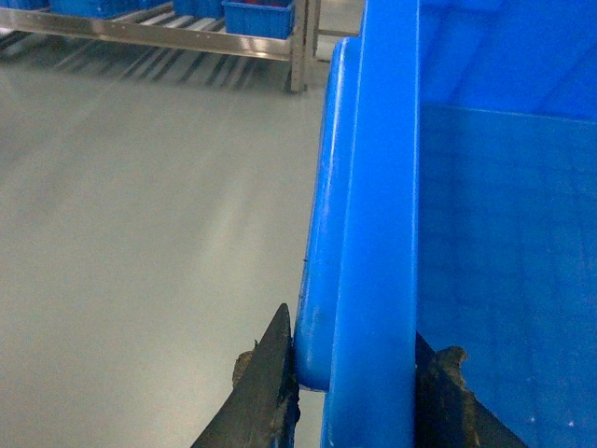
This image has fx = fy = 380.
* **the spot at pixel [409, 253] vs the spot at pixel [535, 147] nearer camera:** The spot at pixel [409, 253].
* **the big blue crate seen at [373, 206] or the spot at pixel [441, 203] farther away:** The spot at pixel [441, 203].
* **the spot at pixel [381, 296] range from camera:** 3in.
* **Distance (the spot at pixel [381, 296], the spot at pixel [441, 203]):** 8in.
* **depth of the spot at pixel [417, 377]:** 3in.
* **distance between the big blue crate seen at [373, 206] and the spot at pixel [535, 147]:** 10in.
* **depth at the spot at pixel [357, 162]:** 3in.
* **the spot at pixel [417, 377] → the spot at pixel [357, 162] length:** 2in.
